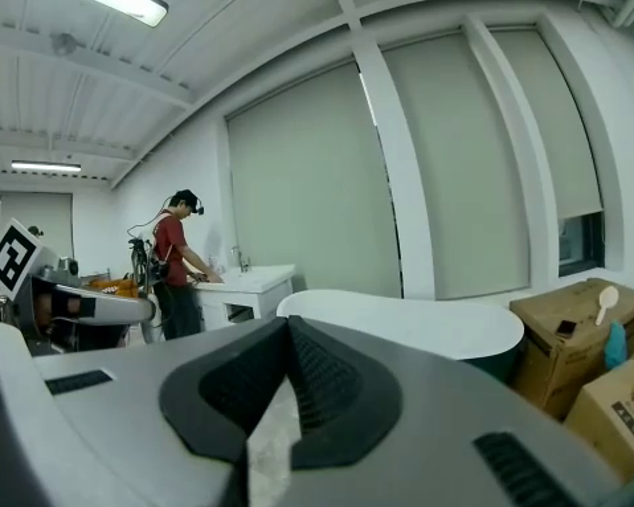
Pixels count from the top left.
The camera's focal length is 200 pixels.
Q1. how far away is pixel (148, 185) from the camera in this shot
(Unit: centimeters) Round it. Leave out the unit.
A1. 243

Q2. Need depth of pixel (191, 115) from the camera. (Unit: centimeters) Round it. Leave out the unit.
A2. 189

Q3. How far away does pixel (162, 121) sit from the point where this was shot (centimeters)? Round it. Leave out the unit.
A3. 189

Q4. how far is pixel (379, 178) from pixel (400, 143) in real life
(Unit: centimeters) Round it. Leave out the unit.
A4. 31

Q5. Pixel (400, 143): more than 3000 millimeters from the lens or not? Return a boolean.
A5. False

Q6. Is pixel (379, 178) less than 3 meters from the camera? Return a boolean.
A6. True

